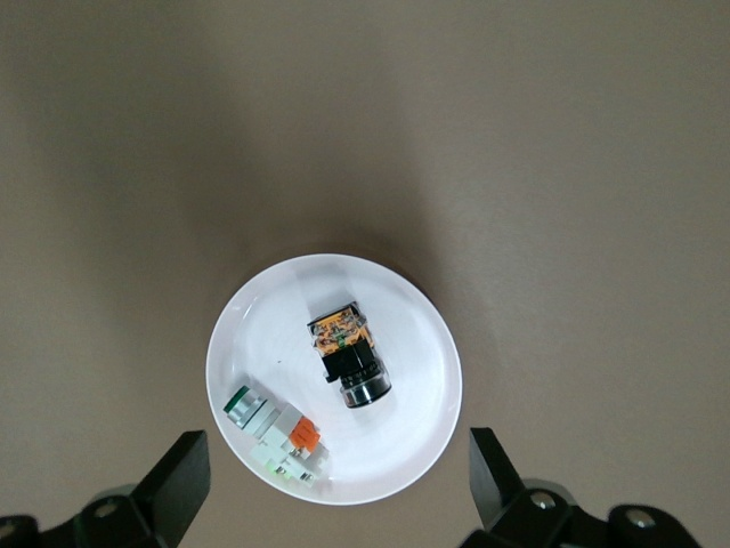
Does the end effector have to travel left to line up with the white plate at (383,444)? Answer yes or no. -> No
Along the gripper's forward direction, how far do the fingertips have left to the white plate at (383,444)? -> 151 mm
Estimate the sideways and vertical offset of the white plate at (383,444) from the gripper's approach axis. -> Right by 24 mm, down by 82 mm
